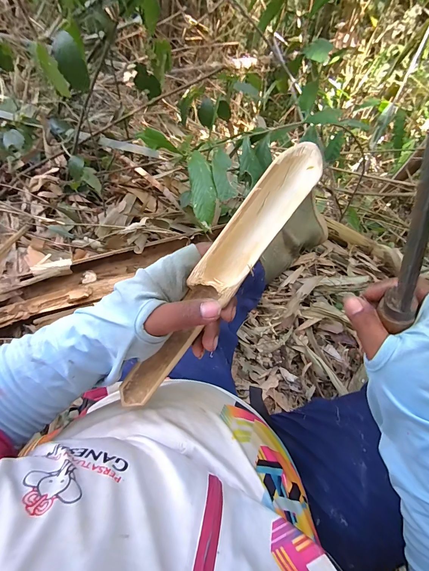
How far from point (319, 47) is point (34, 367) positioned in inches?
42.50

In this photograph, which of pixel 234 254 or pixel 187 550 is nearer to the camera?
pixel 187 550

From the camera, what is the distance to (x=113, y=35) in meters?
0.75

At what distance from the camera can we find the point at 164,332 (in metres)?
0.24

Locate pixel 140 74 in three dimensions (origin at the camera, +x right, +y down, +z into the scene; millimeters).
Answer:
(-208, -592, 839)

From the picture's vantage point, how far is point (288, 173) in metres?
0.25

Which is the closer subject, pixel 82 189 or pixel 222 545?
pixel 222 545

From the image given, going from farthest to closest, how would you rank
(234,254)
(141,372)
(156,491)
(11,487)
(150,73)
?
(150,73) → (141,372) → (234,254) → (156,491) → (11,487)

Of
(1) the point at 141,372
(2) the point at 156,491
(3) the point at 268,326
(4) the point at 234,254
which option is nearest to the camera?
(2) the point at 156,491

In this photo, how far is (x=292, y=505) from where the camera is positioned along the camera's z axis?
295 mm

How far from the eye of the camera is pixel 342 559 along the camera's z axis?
0.32 metres

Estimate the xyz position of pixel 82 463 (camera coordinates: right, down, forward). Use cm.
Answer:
(-9.9, 13.4, 22.4)

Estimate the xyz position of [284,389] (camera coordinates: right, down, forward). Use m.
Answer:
(0.163, 0.243, 0.697)

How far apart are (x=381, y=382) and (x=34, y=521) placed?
0.848ft

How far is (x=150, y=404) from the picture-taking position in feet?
1.08

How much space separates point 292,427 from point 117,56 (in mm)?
946

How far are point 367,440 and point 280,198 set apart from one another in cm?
28.9

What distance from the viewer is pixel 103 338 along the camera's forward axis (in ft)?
0.84

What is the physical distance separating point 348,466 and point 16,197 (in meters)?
0.95

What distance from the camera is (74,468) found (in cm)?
21.2

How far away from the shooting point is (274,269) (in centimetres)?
78.4

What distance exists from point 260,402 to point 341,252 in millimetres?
668
